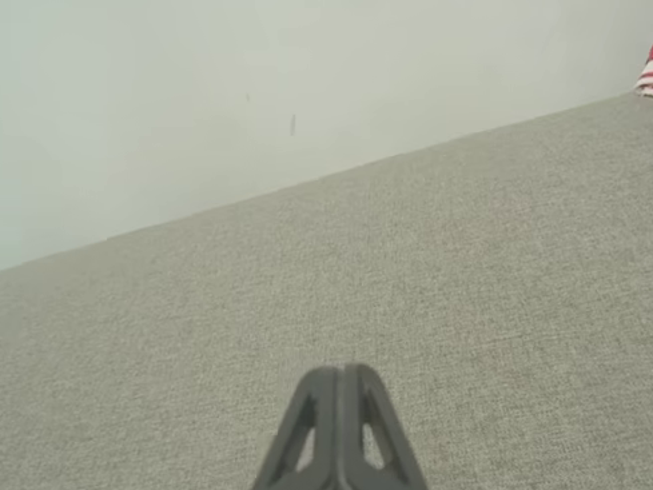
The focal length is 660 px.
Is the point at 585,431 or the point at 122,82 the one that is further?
the point at 122,82

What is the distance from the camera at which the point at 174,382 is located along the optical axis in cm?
28.0

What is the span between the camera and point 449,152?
0.439 metres

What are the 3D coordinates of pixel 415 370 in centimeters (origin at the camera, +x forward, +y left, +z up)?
(24.2, -3.3, -4.7)

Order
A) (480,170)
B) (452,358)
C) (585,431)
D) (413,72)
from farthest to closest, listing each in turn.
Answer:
(413,72) → (480,170) → (452,358) → (585,431)

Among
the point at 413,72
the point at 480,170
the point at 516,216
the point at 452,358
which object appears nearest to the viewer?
the point at 452,358

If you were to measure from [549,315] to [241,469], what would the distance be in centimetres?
12.8

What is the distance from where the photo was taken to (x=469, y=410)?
216 millimetres

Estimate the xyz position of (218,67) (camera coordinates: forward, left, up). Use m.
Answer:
(0.643, 0.097, 0.158)

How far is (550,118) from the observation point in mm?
449

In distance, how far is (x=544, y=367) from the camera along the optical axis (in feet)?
0.734

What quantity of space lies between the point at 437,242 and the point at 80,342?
0.618ft

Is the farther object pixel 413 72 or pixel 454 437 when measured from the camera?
pixel 413 72

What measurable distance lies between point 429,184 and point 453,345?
164 millimetres

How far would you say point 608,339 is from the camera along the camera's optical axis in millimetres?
226

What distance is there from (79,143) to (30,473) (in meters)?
0.478

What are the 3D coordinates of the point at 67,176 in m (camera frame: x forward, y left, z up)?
(0.698, 0.260, 0.065)

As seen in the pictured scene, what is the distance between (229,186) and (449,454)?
20.38 inches

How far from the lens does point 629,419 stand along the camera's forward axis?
0.637 feet

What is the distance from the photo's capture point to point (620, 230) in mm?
282

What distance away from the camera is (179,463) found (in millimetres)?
236

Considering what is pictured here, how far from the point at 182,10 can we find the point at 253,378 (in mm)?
450

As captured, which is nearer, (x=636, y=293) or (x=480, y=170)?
(x=636, y=293)
